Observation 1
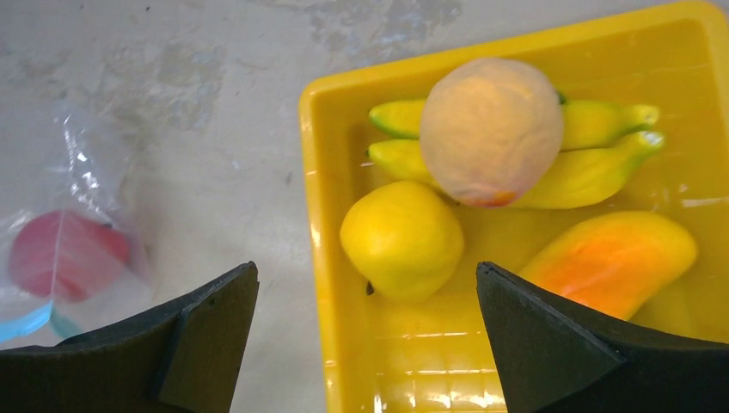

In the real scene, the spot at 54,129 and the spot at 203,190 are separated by 194mm, point to point.
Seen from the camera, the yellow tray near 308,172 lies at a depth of 244mm.
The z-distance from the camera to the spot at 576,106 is 226mm.
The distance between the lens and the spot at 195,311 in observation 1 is 97mm.
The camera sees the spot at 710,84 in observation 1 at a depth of 202mm.
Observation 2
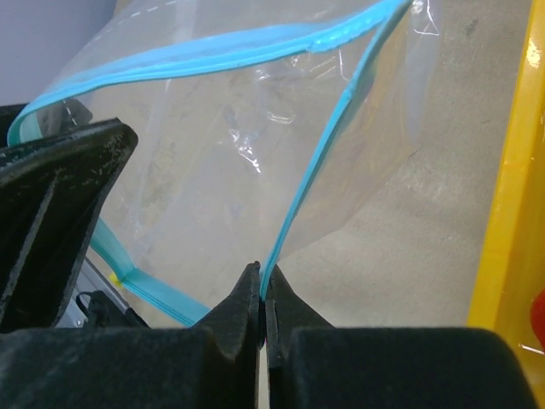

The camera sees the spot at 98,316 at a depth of 482mm.
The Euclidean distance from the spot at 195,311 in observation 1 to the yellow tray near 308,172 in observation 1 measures 156mm.
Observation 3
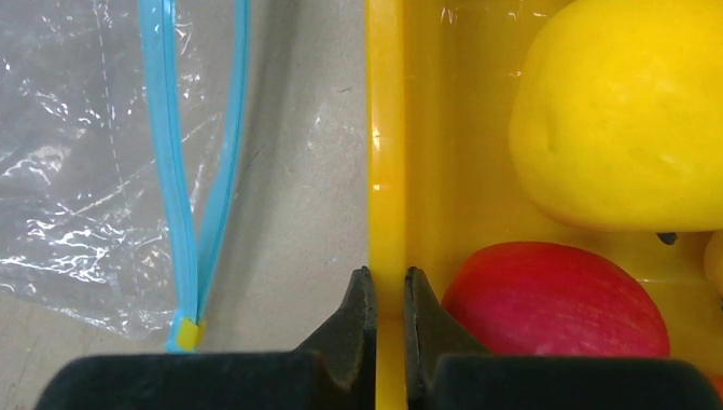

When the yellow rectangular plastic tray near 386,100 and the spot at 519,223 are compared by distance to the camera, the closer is the yellow rectangular plastic tray near 386,100.
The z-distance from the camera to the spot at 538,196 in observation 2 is 201mm.
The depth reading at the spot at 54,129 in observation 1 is 380mm.
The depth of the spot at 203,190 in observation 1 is 333mm.
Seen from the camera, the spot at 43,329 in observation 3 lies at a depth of 277mm.
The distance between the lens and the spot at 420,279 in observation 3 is 127mm.
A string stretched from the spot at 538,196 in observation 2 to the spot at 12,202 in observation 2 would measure 235mm.
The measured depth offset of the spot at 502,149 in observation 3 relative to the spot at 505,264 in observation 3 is 39mm.
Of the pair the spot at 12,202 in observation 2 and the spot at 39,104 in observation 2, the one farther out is the spot at 39,104 in observation 2.
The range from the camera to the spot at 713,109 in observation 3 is 100mm.
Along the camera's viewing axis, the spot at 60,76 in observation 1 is 384mm out.
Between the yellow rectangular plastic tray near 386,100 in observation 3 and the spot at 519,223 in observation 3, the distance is 83mm.
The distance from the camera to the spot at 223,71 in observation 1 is 338mm.
